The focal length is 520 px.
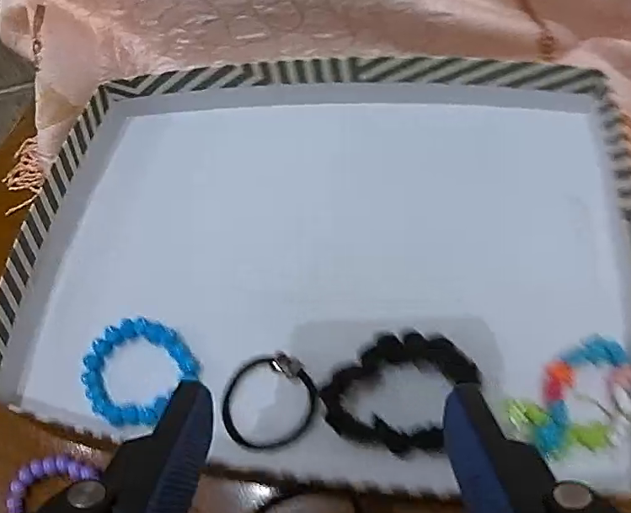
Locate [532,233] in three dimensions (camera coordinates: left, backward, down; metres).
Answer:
(-0.111, -0.248, -0.012)

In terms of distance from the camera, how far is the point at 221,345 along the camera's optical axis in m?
0.25

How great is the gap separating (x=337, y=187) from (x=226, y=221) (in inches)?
2.58

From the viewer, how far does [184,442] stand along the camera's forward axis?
95mm

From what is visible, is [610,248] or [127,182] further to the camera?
[127,182]

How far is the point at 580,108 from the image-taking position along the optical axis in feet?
0.90

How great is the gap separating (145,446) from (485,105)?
0.908ft

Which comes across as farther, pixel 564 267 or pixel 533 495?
pixel 564 267

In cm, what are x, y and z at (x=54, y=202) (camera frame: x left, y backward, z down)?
(16.5, -29.6, -3.4)

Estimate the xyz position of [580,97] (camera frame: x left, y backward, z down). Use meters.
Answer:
(-0.158, -0.270, -0.096)

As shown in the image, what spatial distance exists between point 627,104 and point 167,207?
296 millimetres

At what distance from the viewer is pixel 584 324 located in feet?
0.72

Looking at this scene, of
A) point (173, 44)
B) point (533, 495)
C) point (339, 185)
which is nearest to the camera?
point (533, 495)

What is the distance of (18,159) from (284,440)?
0.34 meters

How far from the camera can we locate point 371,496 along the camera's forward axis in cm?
20.3

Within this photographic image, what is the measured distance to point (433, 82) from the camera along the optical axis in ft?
0.95

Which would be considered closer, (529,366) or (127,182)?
(529,366)

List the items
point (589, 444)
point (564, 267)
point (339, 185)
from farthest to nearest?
point (339, 185)
point (564, 267)
point (589, 444)

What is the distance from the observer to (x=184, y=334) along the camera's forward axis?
25.7 centimetres

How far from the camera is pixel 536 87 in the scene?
0.894ft

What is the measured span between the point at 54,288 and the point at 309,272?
0.16 meters

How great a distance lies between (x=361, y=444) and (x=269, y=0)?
266 mm

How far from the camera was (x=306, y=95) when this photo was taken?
316mm
